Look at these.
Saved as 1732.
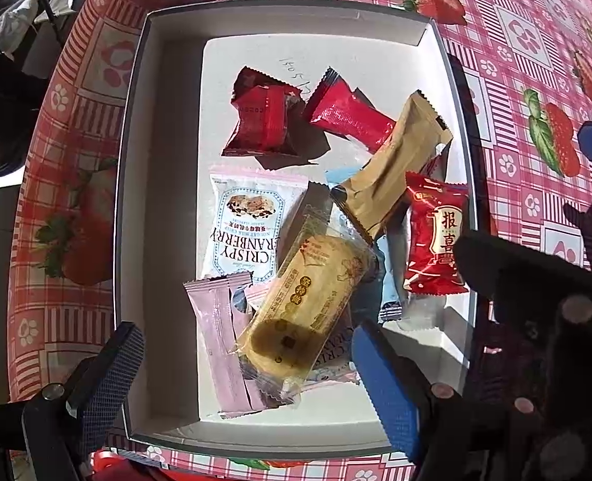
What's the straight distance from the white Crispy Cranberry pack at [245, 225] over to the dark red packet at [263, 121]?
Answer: around 6.0 centimetres
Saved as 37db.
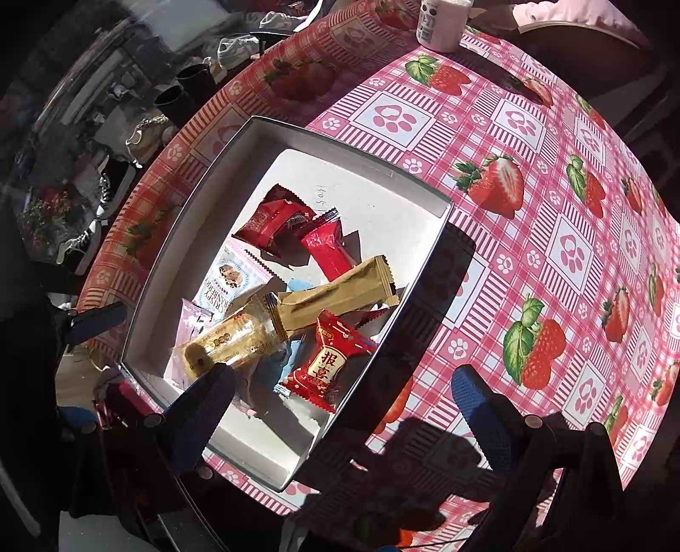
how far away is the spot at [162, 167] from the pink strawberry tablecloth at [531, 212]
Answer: around 38.2 centimetres
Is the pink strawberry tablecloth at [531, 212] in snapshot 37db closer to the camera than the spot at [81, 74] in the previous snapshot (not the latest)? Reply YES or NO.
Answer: NO
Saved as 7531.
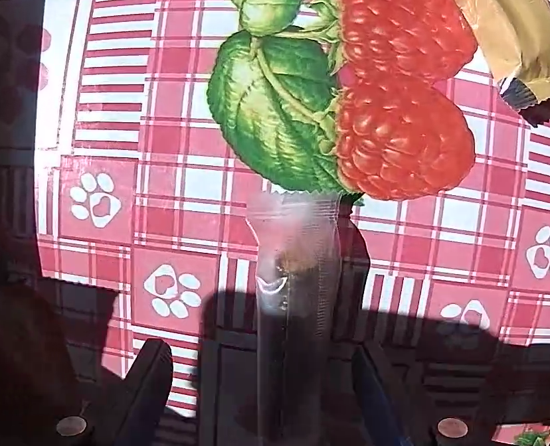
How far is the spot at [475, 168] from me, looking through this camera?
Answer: around 13.5 centimetres
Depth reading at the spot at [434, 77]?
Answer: around 13.1 centimetres
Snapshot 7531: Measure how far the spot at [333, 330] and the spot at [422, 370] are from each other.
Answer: around 4.1 centimetres
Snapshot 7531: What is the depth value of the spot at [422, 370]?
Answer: around 14.7 centimetres
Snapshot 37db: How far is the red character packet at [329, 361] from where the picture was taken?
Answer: around 17.2 centimetres
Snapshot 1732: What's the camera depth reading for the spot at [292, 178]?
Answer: around 18.2 centimetres
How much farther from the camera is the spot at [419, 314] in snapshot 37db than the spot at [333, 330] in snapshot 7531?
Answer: 7.1 centimetres
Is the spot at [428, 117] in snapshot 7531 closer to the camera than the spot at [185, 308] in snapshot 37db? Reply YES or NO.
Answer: YES
